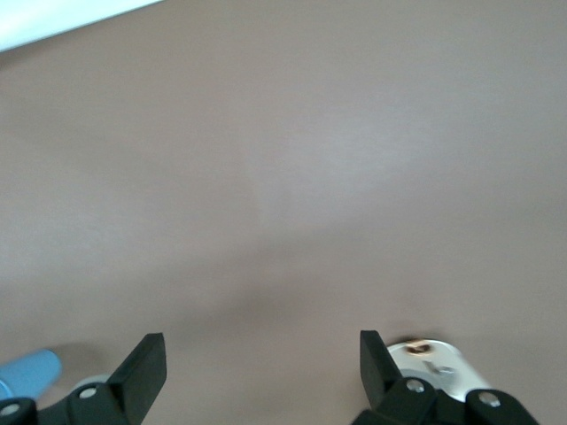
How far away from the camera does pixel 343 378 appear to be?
21.48 inches

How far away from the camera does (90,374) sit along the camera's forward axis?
572mm

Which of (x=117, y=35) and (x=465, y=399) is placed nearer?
(x=465, y=399)

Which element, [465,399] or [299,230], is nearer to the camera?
[465,399]

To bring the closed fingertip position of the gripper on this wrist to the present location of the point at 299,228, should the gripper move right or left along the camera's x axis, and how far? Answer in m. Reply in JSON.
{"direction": "right", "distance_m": 0.031}

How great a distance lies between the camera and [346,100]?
51.8 cm

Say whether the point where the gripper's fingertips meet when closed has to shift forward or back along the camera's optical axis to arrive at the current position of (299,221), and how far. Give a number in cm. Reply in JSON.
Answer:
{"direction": "forward", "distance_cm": 37.0}

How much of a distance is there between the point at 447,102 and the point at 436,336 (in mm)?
360

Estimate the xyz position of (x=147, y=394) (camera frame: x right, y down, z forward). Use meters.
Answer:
(-0.054, 0.070, 0.132)

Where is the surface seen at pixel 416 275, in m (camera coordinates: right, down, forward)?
(0.202, 0.096, 0.527)

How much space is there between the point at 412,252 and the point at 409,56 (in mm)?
296

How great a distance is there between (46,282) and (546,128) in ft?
2.699

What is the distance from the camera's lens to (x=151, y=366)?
0.444ft

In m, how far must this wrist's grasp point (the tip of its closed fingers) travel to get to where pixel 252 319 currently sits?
0.402

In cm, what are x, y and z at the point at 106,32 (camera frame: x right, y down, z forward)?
(-28.2, -28.6, 53.4)

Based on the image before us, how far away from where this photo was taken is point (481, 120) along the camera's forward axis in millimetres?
507

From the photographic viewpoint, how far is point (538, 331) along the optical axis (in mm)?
521

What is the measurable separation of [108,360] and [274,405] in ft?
0.937

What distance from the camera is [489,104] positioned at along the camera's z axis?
50.5cm

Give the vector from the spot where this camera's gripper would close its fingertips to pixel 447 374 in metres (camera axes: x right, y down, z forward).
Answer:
(0.212, 0.139, 0.258)

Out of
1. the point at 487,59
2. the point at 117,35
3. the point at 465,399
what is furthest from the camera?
the point at 117,35

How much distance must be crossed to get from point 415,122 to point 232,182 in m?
0.292

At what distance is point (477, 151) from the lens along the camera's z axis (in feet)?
1.674

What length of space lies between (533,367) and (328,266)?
0.352 m

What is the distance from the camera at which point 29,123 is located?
551 millimetres

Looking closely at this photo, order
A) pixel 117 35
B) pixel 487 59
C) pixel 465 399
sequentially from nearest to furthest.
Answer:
pixel 465 399
pixel 487 59
pixel 117 35

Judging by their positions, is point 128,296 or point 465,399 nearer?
point 465,399
